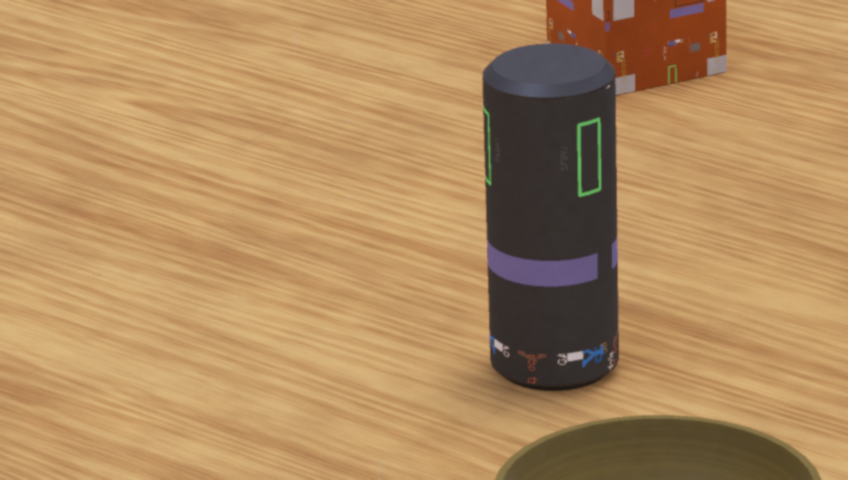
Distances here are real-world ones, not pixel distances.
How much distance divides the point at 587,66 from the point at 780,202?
23.4 centimetres

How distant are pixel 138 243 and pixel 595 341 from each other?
0.838 feet

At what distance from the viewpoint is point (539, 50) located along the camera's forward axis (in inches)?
57.75

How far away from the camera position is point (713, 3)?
1786 millimetres

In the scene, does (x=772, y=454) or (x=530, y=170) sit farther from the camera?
(x=530, y=170)

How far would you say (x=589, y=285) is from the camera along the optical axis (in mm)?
1468

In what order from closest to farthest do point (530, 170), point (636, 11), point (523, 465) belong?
point (523, 465)
point (530, 170)
point (636, 11)

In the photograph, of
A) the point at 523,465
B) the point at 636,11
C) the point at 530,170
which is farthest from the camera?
the point at 636,11

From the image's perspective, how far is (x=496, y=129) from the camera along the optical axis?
1448 millimetres

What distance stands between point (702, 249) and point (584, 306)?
0.505ft

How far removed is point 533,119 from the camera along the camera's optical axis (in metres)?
1.435

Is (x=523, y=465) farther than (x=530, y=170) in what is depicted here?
No

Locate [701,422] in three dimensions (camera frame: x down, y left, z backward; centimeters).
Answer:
(6.8, -10.4, -137.1)

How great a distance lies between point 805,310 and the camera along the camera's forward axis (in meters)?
1.550

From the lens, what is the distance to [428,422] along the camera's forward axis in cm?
146.5

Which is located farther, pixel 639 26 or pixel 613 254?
pixel 639 26

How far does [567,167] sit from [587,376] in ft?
0.307

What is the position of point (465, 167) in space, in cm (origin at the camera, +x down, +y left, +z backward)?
(-3.4, -1.9, -170.5)

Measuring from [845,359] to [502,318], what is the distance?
0.145m

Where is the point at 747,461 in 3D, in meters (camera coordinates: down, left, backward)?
(0.083, -0.121, -1.363)

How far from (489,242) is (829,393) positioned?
5.92 inches

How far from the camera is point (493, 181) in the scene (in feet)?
4.790

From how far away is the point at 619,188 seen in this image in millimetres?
1677
